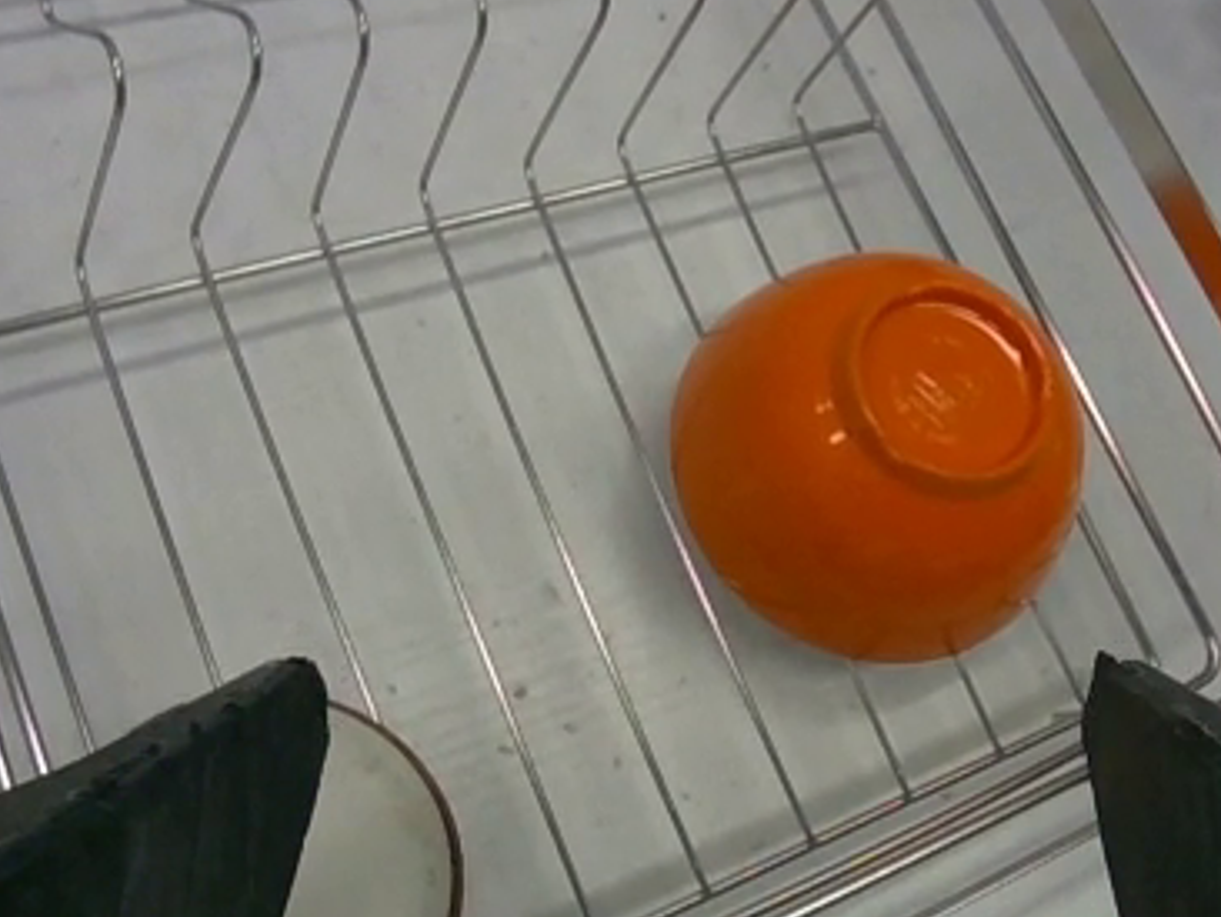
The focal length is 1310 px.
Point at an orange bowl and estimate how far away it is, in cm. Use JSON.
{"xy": [872, 418], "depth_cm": 30.9}
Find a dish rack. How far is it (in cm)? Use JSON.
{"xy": [301, 131], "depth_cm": 38.1}
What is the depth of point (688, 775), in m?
0.352
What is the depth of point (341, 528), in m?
0.347
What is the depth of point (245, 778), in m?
0.130
